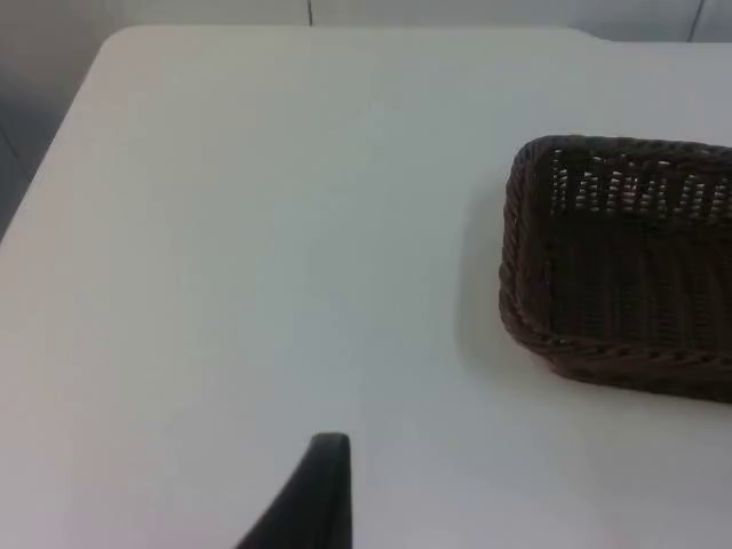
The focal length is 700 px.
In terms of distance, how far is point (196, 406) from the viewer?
1.473 feet

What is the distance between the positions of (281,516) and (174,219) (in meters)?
0.473

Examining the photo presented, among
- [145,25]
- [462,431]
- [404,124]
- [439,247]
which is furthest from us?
[145,25]

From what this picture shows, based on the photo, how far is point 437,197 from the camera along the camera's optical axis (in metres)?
0.571

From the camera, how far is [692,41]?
0.746 metres

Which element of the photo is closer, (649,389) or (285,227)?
(649,389)

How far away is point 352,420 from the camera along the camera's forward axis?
0.441 meters

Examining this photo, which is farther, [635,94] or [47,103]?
[47,103]

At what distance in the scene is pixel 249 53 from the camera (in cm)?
71.0

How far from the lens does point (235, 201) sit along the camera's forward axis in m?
0.570

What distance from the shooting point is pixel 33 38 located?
2.488 ft

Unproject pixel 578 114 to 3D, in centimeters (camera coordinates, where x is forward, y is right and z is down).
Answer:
(64.0, 18.8, -15.6)

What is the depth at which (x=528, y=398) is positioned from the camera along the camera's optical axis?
449mm

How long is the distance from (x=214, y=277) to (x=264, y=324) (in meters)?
0.060

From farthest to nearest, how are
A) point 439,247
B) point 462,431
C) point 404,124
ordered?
1. point 404,124
2. point 439,247
3. point 462,431

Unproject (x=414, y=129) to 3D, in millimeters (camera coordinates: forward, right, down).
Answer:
(629, 39, -141)

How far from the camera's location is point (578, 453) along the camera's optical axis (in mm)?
425

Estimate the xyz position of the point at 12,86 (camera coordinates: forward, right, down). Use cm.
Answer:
(80.3, -40.7, -22.8)

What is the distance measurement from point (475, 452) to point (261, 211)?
0.852ft

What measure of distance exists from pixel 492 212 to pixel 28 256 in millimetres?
358

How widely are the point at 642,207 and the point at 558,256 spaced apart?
79mm

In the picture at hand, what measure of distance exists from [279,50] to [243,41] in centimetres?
4.3
